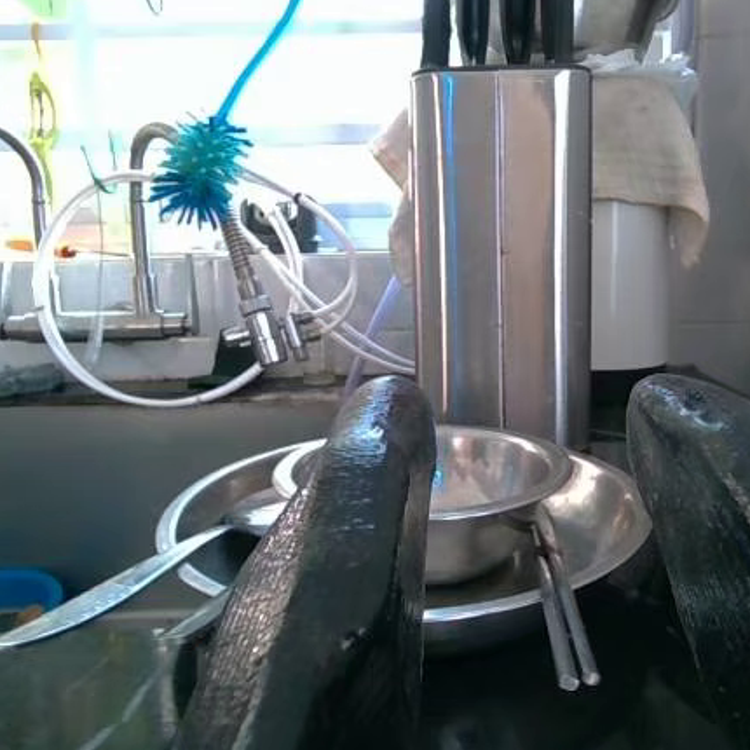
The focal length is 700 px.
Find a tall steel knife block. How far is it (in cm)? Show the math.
Pixel: (501, 135)
Edges: (417, 257), (588, 257)
Apparent size = 588 - 417 = 171 px
Real size ≈ 10.4 cm
Depth = focal length · real size / apparent size = 700 · 10.4 / 171 = 42.6 cm
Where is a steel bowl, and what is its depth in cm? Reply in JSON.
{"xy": [494, 473], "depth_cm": 32.6}
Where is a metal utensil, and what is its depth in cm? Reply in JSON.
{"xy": [114, 592], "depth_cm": 21.6}
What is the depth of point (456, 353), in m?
0.42
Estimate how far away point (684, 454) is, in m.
0.08
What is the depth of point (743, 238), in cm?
73.3
